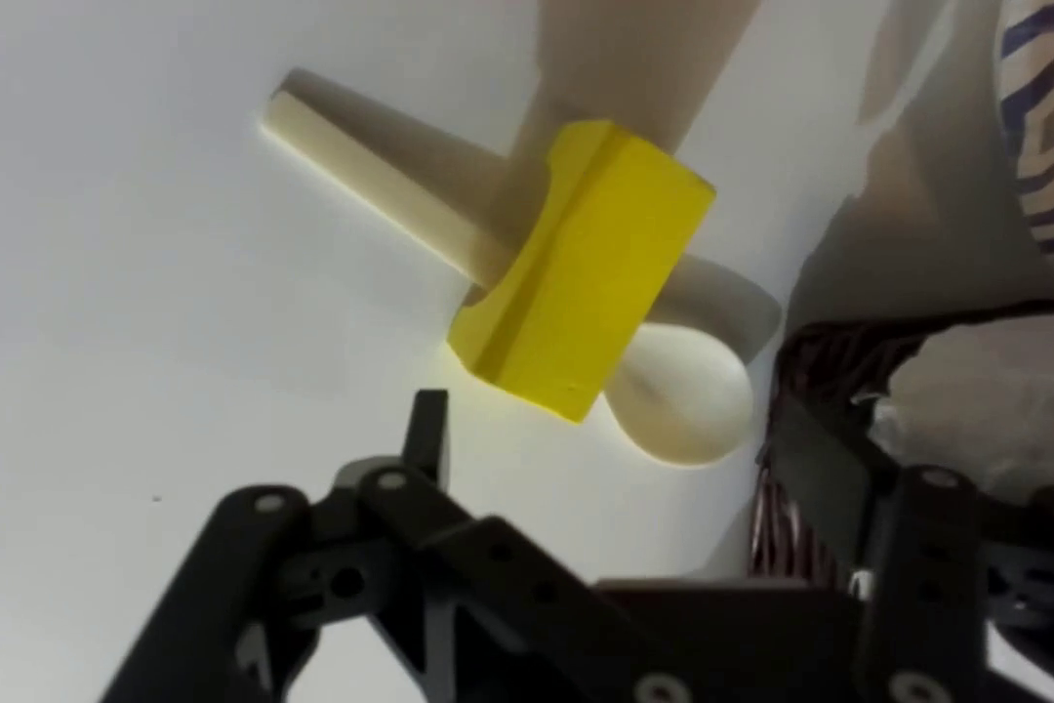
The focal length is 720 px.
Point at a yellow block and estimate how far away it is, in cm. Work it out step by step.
Position in the image: (541, 335)
Opposite edges: (508, 392), (649, 144)
Size in the image = √((649 - 508)² + (392 - 144)²) = 285 px
True size ≈ 6.3 cm
Distance from the camera = focal length · true size / size in the image = 720 · 6.3 / 285 = 15.9 cm
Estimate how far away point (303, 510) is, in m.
0.11
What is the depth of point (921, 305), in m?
0.22
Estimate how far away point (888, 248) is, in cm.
20.9
